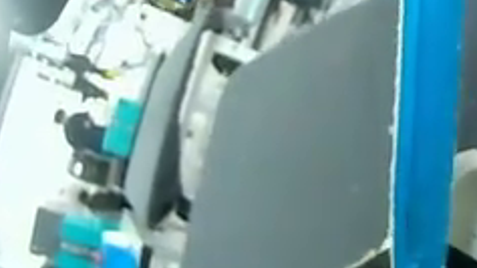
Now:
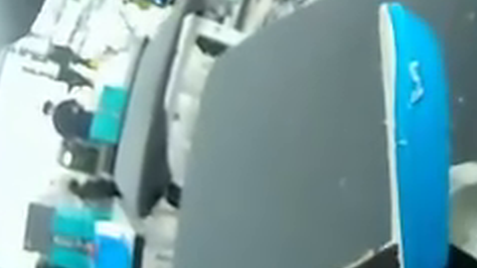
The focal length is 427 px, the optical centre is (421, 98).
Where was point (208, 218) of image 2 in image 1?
[217, 228]
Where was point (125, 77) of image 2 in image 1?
[140, 92]
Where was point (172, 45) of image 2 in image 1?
[188, 61]
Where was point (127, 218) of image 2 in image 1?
[136, 229]
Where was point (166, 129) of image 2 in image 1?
[178, 145]
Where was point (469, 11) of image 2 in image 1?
out of view
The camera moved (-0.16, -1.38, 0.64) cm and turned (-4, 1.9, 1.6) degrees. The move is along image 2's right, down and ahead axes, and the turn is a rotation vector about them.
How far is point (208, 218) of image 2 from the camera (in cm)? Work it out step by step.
Match in image 1: (217, 228)
Lens distortion: too large to triangulate
Depth ≈ 45.2 cm
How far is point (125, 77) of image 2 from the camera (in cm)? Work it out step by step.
Match in image 1: (140, 92)
Lens distortion: too large to triangulate
Depth ≈ 229.2 cm
